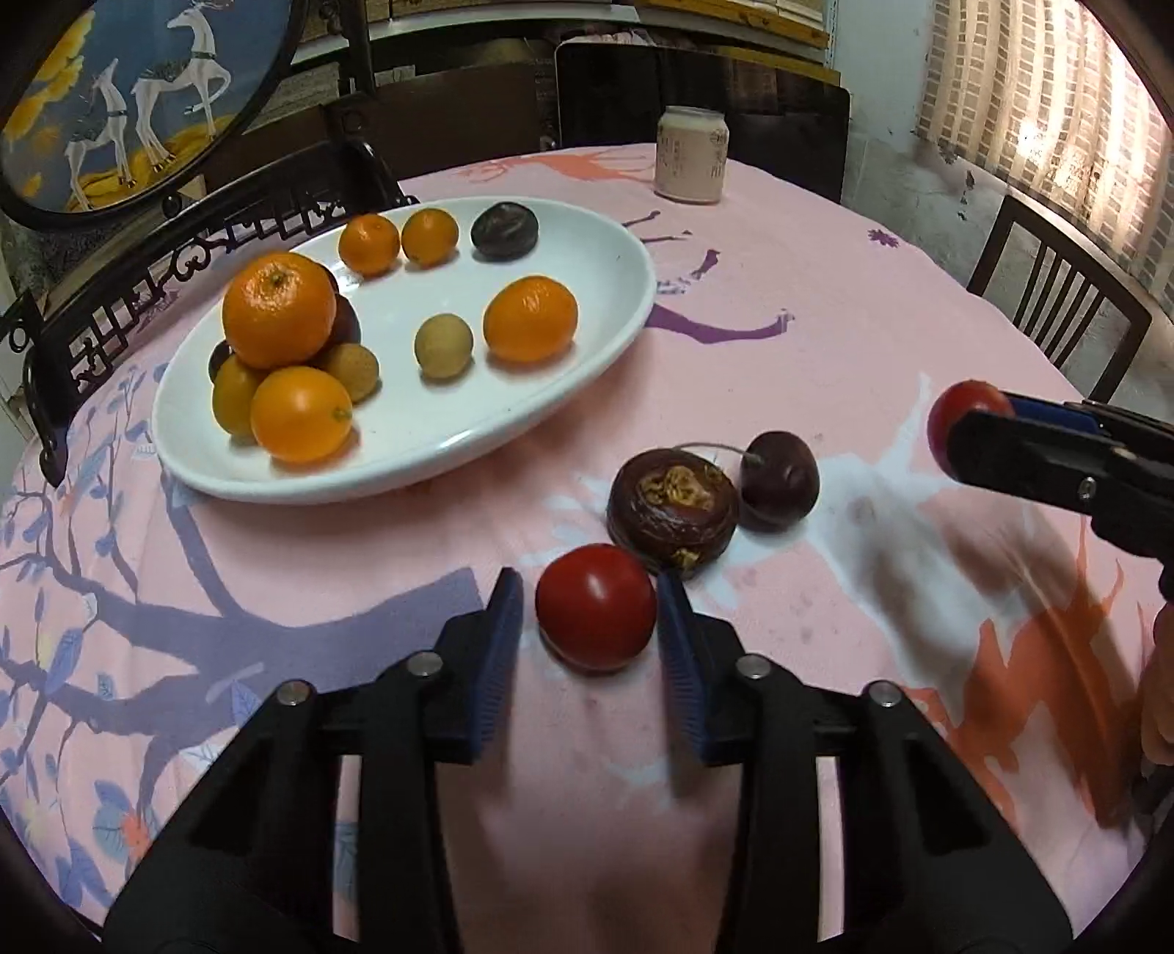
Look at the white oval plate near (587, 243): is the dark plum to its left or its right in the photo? right
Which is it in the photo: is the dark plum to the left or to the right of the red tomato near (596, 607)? right
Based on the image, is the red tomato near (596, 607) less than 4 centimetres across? yes
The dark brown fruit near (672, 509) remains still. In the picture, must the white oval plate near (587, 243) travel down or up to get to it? down
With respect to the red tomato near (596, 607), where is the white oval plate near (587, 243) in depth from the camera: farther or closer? farther
